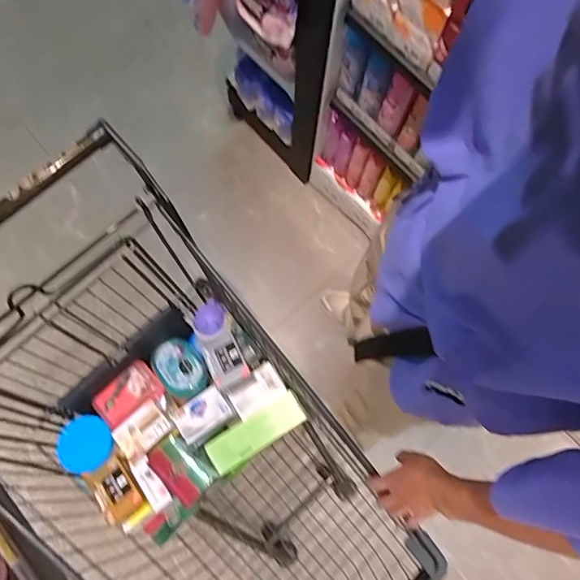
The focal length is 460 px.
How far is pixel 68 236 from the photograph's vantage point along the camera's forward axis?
5.305ft

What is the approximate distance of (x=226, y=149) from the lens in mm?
1651

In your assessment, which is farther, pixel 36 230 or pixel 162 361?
pixel 36 230

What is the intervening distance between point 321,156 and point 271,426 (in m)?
0.895

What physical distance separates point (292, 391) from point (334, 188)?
2.786 ft

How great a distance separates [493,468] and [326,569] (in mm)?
642

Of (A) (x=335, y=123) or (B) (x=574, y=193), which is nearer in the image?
(B) (x=574, y=193)

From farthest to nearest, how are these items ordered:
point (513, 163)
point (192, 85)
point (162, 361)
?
1. point (192, 85)
2. point (162, 361)
3. point (513, 163)

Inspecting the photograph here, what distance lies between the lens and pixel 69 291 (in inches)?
26.83

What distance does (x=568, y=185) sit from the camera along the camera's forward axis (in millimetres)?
281

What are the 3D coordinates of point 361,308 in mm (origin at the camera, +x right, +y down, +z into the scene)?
(167, 42, 1063)

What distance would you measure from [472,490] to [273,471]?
558 millimetres

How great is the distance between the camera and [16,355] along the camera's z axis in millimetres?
685

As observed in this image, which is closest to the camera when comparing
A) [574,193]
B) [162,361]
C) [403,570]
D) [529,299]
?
[574,193]

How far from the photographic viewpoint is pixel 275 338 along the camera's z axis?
1.537m

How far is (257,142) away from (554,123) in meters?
1.437

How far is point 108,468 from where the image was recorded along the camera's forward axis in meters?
0.826

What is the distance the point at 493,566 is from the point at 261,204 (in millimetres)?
1362

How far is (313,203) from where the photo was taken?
164.0 centimetres

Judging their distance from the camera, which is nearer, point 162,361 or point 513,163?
point 513,163

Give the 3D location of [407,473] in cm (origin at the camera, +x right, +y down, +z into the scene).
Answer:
(15.6, 24.3, 60.9)

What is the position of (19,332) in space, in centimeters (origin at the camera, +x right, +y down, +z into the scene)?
(-39.1, 6.2, 66.4)

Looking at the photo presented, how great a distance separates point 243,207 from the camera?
1656 mm
